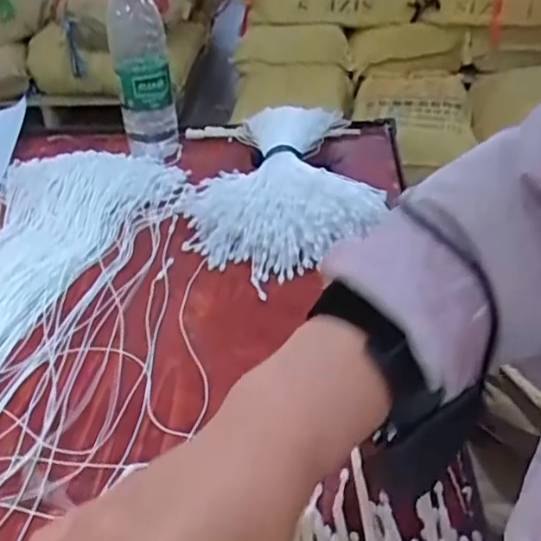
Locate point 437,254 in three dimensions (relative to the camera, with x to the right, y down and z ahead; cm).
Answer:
(8.1, -0.8, 31.1)

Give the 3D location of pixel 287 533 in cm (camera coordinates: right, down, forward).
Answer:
(0.7, 11.4, 27.0)

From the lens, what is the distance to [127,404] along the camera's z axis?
457 millimetres

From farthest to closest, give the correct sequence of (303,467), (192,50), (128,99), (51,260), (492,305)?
(192,50) → (128,99) → (51,260) → (492,305) → (303,467)

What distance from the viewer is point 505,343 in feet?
1.095

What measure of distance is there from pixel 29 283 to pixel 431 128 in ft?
5.678

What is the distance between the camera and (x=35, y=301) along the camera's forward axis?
555mm

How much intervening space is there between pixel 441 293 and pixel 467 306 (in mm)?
14

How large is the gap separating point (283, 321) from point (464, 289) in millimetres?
236

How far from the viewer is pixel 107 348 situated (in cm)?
51.0

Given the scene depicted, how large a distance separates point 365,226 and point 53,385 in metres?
0.318

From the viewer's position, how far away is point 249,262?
0.584 m

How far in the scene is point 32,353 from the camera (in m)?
0.503

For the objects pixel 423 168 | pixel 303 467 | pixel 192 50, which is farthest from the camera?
pixel 192 50

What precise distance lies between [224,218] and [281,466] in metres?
0.362

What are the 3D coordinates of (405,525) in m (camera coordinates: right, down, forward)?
(0.079, 0.149, 0.370)

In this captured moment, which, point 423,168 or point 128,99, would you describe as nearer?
point 128,99

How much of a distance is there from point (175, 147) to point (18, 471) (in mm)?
480

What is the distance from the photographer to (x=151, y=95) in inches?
28.86

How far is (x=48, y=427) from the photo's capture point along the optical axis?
1.442 ft

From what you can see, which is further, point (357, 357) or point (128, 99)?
point (128, 99)

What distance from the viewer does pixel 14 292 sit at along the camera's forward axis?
56.4cm
